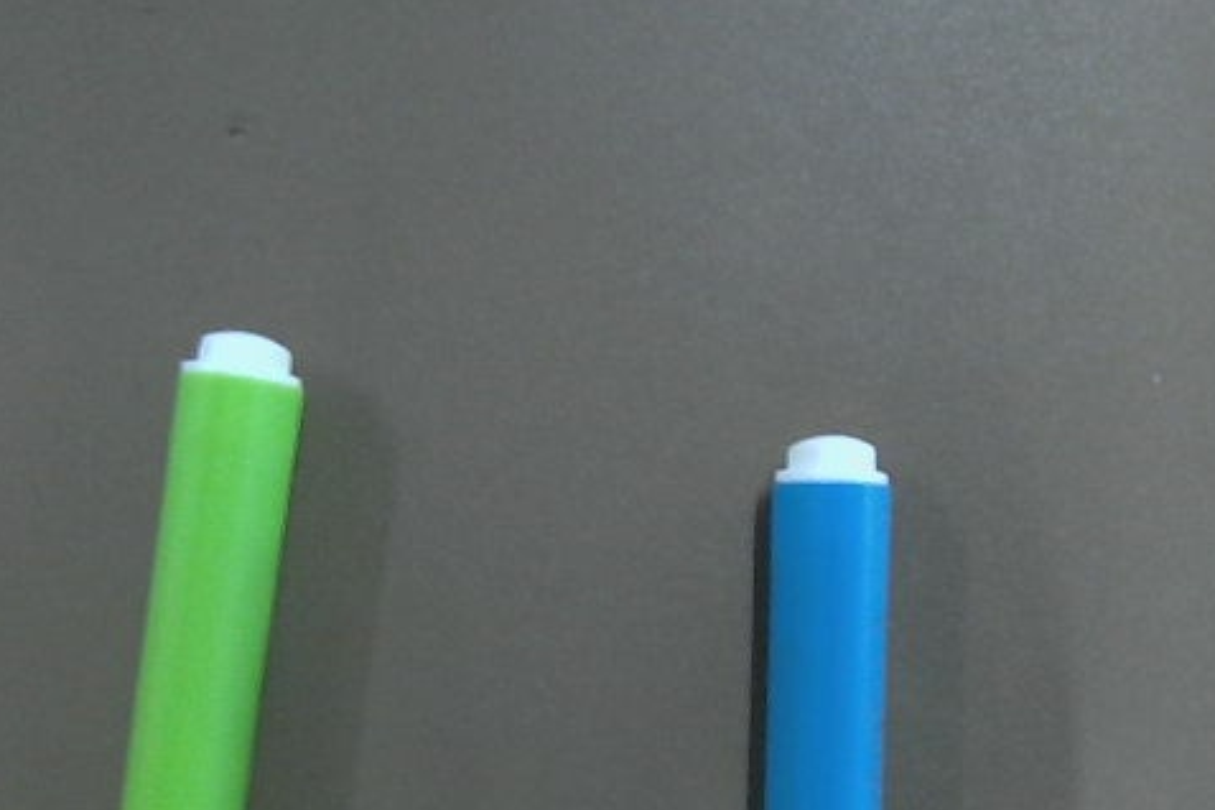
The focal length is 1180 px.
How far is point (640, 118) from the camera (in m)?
0.166
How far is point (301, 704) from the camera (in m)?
0.160
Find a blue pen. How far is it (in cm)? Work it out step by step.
Pixel: (824, 785)
Edge pixels: (760, 774), (882, 777)
Size in the image = sqrt((882 - 760)^2 + (777 - 774)^2) = 122 px
Actual size ≈ 1.6 cm
Distance from the camera = focal length * actual size / size in the image = 1180 * 1.6 / 122 = 15.5 cm
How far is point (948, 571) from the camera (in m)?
0.164
